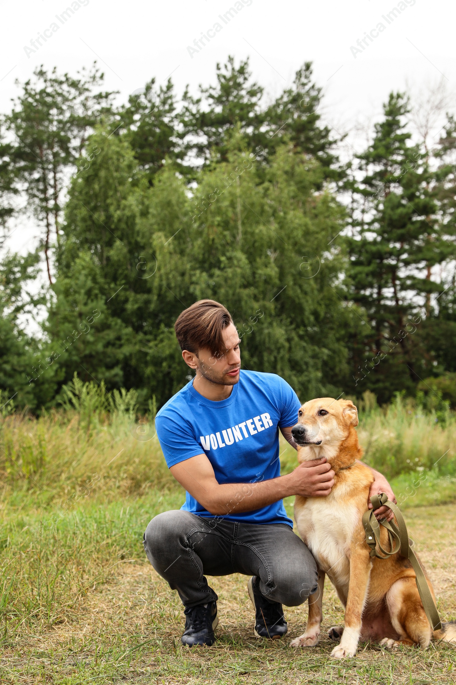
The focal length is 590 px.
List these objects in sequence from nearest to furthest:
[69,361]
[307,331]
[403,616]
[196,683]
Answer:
1. [196,683]
2. [403,616]
3. [69,361]
4. [307,331]

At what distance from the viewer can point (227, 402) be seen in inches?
133

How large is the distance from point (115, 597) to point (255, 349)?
15166mm

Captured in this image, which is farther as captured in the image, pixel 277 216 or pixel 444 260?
pixel 444 260

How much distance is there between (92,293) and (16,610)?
1704cm

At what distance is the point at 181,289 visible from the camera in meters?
19.1

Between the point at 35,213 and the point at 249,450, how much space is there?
22.9 m

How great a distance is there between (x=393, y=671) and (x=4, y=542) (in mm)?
3094

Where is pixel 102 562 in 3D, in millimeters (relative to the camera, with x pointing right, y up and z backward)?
(-987, -1730, -4636)

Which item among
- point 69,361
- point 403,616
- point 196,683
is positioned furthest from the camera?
point 69,361

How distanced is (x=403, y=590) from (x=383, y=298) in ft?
75.5

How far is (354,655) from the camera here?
2828 millimetres

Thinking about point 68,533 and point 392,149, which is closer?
point 68,533

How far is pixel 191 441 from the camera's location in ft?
10.6

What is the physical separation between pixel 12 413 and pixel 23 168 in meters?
14.8

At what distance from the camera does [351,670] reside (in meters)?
2.64

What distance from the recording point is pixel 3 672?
2661 millimetres

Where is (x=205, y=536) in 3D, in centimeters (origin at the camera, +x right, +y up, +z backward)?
(-12, -106, -322)

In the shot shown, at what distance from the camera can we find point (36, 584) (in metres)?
3.77

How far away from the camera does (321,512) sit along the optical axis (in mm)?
3044

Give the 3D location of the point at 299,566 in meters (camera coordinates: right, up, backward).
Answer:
(0.37, -1.14, -3.01)

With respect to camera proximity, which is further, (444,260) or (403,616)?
(444,260)

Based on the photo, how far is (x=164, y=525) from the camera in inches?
125
